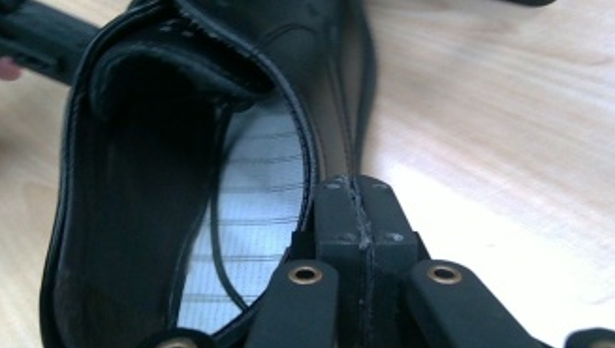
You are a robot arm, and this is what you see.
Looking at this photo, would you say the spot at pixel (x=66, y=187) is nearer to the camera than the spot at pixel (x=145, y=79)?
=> Yes
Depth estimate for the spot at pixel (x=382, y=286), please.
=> Approx. 8.1 centimetres
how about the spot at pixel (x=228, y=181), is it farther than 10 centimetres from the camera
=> Yes
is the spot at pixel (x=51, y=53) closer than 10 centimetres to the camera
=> No
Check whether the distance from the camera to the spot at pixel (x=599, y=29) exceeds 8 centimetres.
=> Yes
